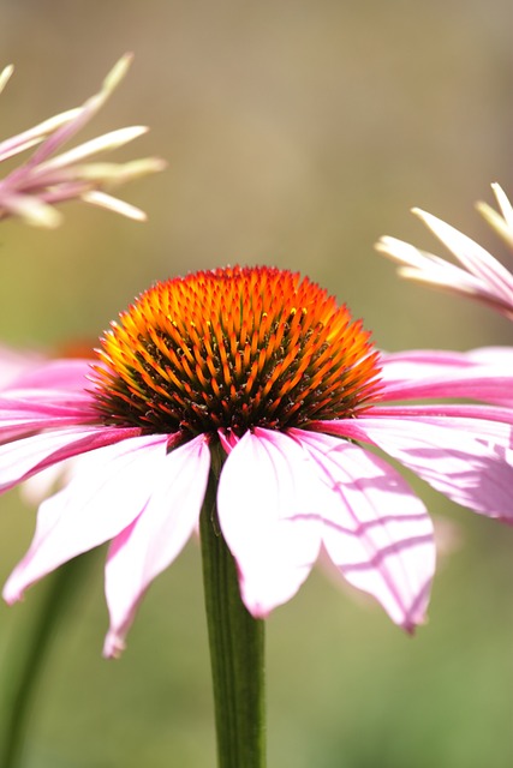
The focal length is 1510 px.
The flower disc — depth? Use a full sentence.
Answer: From the viewpoint of this photo, the flower disc is 0.203 m away.
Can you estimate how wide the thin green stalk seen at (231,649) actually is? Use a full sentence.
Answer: In reality, the thin green stalk seen at (231,649) is 0.006 m wide.
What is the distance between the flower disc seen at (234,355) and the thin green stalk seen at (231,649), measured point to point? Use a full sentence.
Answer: The estimated distance from the thin green stalk seen at (231,649) to the flower disc seen at (234,355) is 0.044 m.
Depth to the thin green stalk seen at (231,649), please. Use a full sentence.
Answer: The camera sees the thin green stalk seen at (231,649) at a depth of 0.176 m.
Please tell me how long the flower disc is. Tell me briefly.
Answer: Along its longest axis, the flower disc measures 0.038 m.
